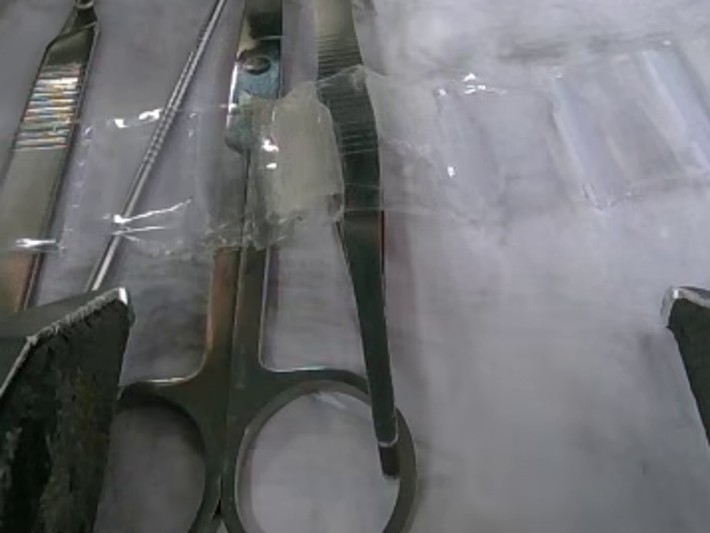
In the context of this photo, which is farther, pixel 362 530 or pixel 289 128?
pixel 289 128

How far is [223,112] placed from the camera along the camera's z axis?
0.13 m

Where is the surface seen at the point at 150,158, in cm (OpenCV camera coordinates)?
(-3.3, -1.8, 12.5)

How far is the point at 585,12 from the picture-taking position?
144 millimetres

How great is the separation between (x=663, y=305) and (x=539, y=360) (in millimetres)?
19

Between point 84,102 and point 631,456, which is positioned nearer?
point 631,456

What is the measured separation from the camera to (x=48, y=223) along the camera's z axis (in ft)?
0.38

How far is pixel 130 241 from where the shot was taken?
11.5 centimetres

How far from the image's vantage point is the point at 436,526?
0.09 meters

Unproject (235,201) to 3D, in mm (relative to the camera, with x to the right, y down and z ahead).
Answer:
(-18, -10, 118)

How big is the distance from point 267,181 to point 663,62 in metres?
0.07

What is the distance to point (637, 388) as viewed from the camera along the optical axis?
0.326 feet

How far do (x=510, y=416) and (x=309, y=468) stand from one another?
2.6cm

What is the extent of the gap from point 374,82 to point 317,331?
0.162 ft

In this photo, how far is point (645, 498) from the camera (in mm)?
92

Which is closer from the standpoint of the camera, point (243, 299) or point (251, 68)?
point (243, 299)

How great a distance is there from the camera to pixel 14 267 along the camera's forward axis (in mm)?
111

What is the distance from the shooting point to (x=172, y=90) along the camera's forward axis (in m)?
0.14

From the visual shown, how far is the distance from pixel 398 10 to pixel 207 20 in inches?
1.44

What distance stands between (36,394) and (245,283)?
0.04 meters

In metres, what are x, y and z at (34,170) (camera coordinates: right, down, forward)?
(-0.052, -0.016, 0.123)
